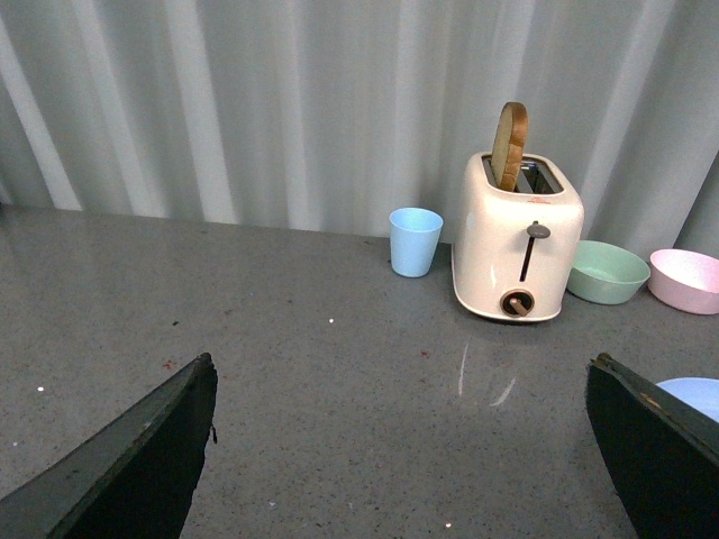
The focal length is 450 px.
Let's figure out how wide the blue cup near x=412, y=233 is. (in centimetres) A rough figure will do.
Roughly 7 centimetres
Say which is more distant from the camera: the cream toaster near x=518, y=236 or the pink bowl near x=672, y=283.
The pink bowl
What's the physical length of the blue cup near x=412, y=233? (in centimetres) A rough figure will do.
Roughly 11 centimetres
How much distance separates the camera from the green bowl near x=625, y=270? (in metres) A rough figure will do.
Roughly 0.66 metres
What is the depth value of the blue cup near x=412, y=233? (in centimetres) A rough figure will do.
Roughly 61 centimetres
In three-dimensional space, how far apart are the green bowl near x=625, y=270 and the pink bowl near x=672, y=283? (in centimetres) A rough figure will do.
Roughly 6 centimetres
